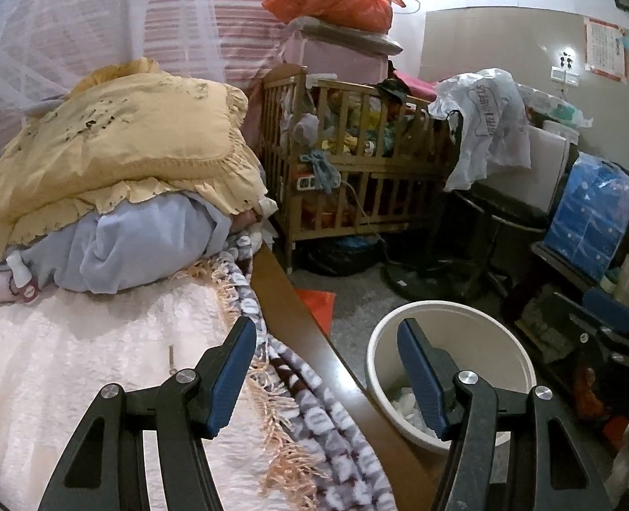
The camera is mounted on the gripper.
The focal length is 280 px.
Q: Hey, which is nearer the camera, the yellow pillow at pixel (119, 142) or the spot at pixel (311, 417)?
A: spot at pixel (311, 417)
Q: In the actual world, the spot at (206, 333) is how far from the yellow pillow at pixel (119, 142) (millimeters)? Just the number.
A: 338
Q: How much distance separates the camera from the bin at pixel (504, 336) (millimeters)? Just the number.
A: 364
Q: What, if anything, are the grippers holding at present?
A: The grippers are not holding anything.
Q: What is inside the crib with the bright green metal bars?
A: The crib's bars are brown wood, not green metal; it holds assorted bags and cloth items.
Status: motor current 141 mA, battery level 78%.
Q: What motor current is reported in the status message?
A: The reported motor current is 141 mA.
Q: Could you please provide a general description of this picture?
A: The picture shows two black grippers with blue pads in a cluttered bedroom, with bedding and a yellow pillow on a bed, a white bin on the right, and a wooden crib filled with belongings behind.
